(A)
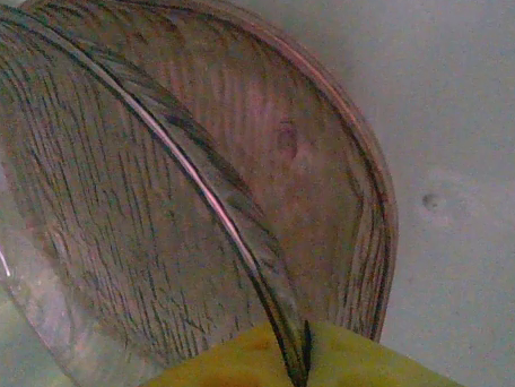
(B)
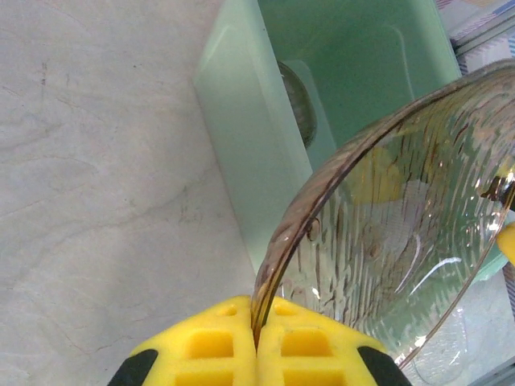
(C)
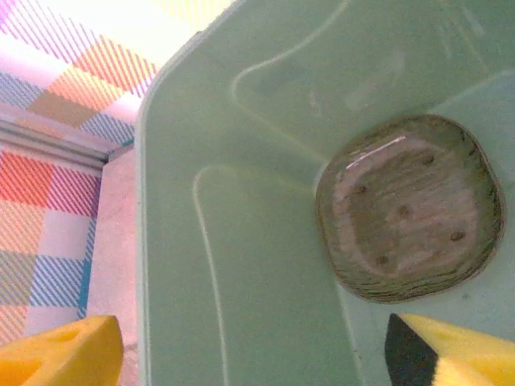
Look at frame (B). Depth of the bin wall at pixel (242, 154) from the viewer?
The camera is 32.2 cm from the bin wall at pixel (242, 154).

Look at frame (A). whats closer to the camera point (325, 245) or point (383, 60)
It's point (383, 60).

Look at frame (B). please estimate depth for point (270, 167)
Around 27.4 cm.

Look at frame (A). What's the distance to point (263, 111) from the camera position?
The camera is 12.5 cm from point (263, 111).

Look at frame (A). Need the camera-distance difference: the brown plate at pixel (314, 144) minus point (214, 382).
It's 5.2 cm farther away.

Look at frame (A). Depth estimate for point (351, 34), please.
Maybe 11.1 cm.

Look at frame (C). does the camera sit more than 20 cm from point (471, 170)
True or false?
true

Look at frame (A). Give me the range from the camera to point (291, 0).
Its depth is about 11.5 cm.

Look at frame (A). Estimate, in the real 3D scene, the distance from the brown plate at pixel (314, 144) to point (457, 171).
Somewhere around 3.9 cm.

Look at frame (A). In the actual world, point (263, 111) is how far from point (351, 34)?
About 3.2 cm apart.

